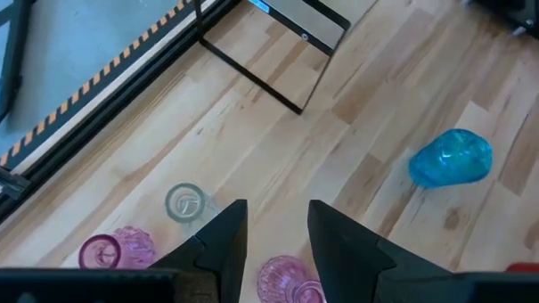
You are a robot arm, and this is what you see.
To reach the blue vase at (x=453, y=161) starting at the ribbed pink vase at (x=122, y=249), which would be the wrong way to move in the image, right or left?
left
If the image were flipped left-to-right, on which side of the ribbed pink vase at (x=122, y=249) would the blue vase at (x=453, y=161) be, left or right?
left
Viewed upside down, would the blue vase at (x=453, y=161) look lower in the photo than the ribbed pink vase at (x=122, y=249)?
yes
